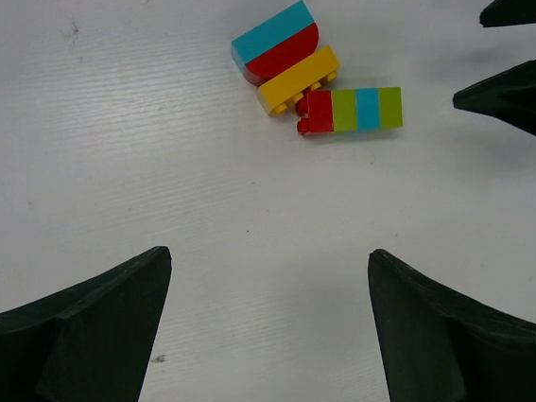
Is the list [the lime-green brick located at 391,113, the yellow brick located at 278,94] already sorted by image x from smallest to largest, with x growing rightward? -> No
Is the strip of image to the left of the lime-green brick located at 391,113 wider than the strip to its right? -> Yes
